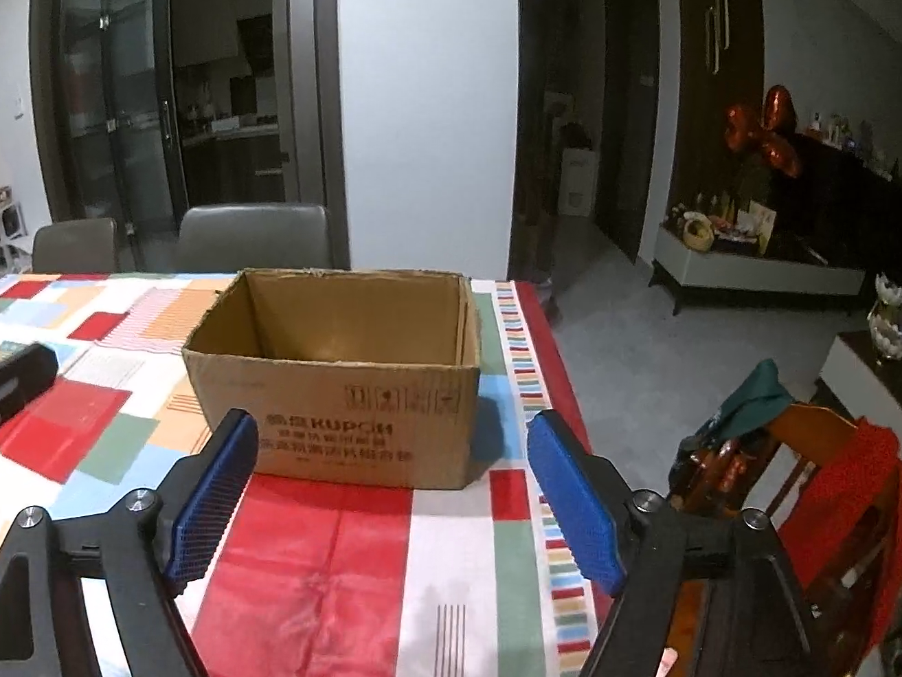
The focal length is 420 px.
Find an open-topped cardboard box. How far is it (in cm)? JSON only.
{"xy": [339, 414], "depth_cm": 31.5}
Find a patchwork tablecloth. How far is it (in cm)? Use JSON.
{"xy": [319, 565], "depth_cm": 29.2}
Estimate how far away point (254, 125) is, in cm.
327.0
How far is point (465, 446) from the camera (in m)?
0.323
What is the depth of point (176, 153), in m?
1.539
